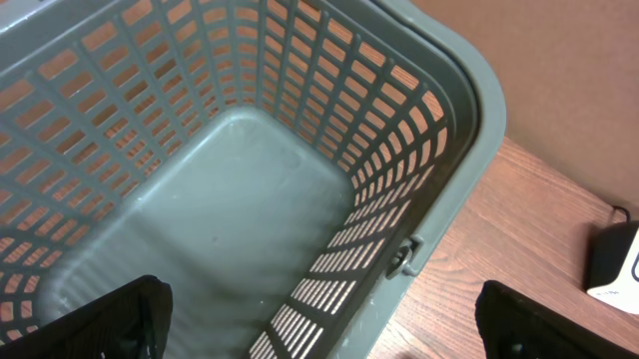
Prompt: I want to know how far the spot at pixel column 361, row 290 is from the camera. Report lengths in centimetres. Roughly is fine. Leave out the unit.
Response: 19

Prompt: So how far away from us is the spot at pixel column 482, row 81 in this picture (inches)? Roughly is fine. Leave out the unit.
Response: 9

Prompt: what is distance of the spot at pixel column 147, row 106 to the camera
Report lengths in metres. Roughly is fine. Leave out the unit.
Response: 0.37

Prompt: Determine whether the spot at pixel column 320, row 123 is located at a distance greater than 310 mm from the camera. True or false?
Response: true

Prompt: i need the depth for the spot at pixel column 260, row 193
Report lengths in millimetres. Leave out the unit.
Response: 448

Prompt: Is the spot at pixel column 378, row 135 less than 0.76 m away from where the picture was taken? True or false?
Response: true

